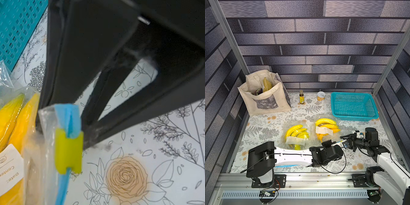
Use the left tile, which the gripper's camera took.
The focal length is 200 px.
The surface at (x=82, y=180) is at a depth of 22.1 cm.
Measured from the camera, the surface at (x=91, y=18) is 6.3 cm away.
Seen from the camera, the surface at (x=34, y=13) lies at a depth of 32.1 cm.
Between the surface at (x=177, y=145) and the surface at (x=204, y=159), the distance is 2.2 cm.
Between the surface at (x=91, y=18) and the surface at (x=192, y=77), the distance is 4.2 cm.
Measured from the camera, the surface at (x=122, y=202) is 20.3 cm away.
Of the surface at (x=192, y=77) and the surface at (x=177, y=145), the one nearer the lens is the surface at (x=192, y=77).
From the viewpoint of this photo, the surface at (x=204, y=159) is 20.0 cm away.
